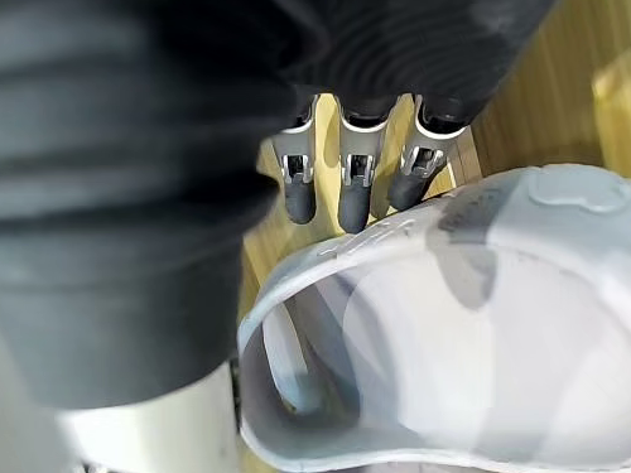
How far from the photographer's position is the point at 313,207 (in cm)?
15.1

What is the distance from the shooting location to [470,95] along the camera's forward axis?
86 mm

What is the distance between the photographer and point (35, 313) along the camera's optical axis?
0.047 metres

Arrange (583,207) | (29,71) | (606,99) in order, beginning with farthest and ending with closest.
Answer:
(606,99) → (583,207) → (29,71)

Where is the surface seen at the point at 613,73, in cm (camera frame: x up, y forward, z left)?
(9.3, 21.2, -17.0)

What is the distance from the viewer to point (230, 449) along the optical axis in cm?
7.0

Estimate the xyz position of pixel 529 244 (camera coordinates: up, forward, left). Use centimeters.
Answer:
(-0.2, 11.4, -6.5)

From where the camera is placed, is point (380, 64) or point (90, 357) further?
point (380, 64)

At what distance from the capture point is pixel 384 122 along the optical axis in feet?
0.381

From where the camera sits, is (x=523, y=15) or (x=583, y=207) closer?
(x=523, y=15)

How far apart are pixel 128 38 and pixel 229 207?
22mm

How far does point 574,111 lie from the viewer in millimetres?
233

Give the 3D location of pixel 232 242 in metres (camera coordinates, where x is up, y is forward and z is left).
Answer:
(-0.001, 0.056, 0.012)

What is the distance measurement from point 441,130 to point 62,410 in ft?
0.366

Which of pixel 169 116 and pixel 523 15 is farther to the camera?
pixel 523 15

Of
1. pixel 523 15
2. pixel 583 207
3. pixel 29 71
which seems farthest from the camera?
pixel 583 207

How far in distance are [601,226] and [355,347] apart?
0.395 feet

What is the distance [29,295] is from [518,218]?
124mm

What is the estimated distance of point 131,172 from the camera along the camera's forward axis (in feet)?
0.145

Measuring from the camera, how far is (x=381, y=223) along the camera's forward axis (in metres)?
0.147

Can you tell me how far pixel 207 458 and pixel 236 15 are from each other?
0.067m

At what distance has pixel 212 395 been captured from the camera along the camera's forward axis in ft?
0.204
